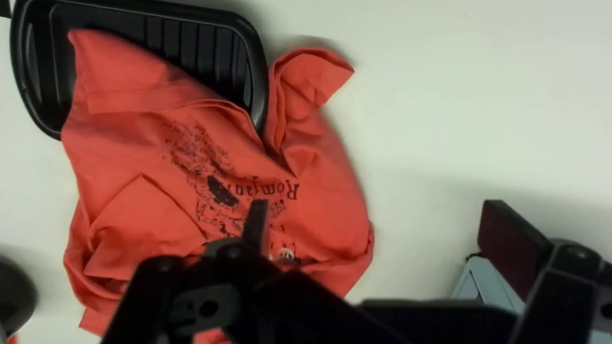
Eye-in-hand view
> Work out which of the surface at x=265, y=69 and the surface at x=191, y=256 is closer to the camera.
the surface at x=265, y=69
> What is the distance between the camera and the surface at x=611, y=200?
39.7 centimeters
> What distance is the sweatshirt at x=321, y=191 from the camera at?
39.5 centimeters
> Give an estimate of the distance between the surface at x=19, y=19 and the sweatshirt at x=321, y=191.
32.7 centimeters
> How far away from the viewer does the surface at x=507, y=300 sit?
34.1 centimeters
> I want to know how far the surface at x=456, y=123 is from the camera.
38.2 centimeters
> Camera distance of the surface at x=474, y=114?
37.6 centimeters
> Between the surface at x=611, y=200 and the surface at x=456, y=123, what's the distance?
17.6 centimeters
